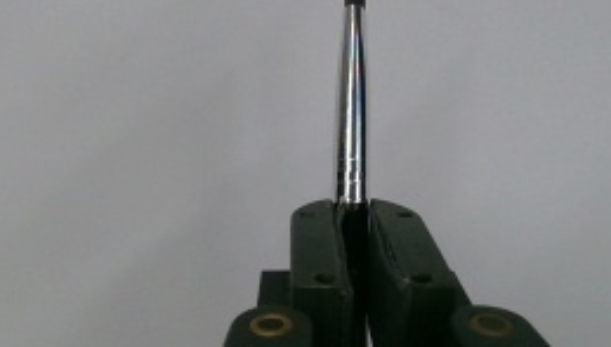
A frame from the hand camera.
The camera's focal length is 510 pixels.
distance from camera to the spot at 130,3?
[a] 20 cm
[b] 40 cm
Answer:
[a] 20 cm
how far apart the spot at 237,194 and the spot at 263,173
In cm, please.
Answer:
1 cm.
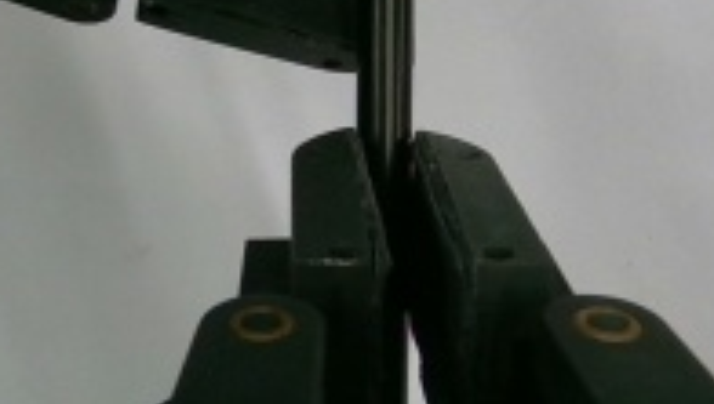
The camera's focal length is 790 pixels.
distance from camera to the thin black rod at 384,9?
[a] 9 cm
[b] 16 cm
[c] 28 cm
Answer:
[a] 9 cm
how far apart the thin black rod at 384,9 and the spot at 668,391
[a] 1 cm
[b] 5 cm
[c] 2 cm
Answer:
[b] 5 cm
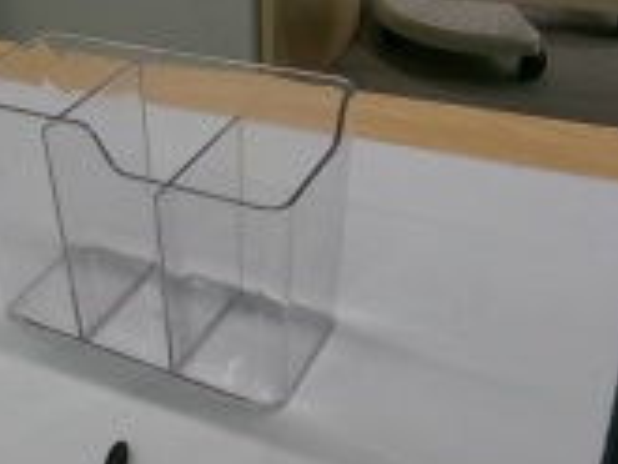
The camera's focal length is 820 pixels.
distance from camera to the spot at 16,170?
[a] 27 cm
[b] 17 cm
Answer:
[a] 27 cm
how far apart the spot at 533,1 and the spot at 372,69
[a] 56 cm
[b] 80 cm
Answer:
[a] 56 cm
